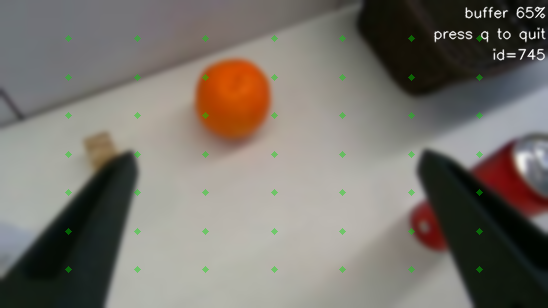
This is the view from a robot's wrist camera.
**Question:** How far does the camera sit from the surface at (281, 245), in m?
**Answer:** 0.358 meters

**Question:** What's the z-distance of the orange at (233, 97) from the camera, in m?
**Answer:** 0.347 meters

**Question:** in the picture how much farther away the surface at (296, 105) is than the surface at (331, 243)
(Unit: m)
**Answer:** 0.071 meters

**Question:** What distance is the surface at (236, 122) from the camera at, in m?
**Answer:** 0.355 meters

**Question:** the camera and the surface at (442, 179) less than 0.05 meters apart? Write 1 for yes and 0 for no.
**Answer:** 0

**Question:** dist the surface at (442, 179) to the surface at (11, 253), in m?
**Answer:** 0.310 meters

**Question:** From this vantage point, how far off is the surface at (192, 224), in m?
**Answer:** 0.351 meters

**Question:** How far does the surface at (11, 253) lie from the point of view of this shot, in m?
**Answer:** 0.274 meters

